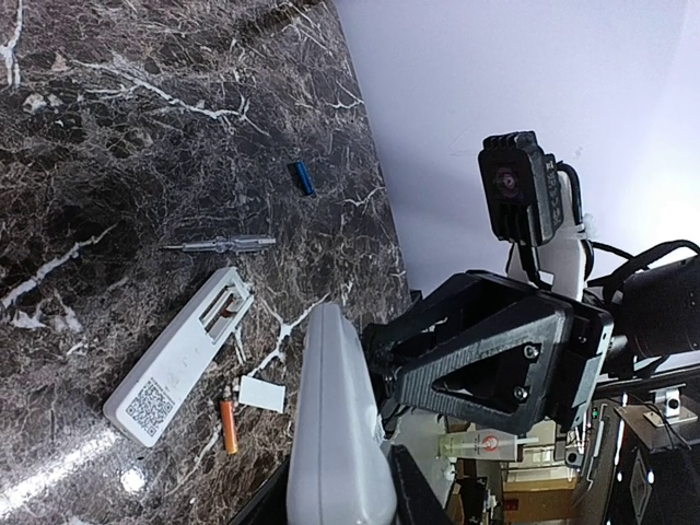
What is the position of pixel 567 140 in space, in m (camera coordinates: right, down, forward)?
(0.442, -0.240, 0.615)

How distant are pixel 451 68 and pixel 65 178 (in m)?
0.72

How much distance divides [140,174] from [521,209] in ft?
0.80

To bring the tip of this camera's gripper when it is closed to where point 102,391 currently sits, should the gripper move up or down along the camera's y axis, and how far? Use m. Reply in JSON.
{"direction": "down", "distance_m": 0.022}

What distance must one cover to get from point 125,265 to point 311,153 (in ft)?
1.00

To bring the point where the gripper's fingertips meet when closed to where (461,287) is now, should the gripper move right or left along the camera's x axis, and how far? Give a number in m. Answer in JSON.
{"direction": "right", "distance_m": 0.062}

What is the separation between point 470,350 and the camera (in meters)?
0.14

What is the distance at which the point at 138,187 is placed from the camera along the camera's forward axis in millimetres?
234

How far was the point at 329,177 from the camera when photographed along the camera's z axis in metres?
0.50

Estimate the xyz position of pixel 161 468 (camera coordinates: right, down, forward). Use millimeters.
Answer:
(-121, 138, 208)

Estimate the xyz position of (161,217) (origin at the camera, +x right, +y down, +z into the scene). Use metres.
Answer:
(-0.130, -0.034, 0.250)

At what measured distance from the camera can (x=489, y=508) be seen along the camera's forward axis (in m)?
3.01

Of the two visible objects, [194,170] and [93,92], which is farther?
[194,170]

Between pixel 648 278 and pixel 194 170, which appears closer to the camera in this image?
pixel 648 278

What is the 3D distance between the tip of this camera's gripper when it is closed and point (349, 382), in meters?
0.02

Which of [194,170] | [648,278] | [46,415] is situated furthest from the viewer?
[194,170]

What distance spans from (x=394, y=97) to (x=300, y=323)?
56.9cm

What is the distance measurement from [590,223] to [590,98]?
2.058 feet

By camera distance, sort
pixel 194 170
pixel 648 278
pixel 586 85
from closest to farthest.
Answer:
pixel 648 278
pixel 194 170
pixel 586 85

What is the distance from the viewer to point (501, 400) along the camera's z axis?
15.7 centimetres

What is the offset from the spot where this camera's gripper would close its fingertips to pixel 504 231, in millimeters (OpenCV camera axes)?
(81, -70, 85)

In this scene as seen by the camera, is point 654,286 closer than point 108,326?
Yes

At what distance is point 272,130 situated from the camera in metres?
0.40

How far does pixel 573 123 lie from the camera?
0.60 m

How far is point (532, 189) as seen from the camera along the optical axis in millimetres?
153

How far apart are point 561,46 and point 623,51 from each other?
0.14 m

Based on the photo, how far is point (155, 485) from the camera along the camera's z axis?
20.1 cm
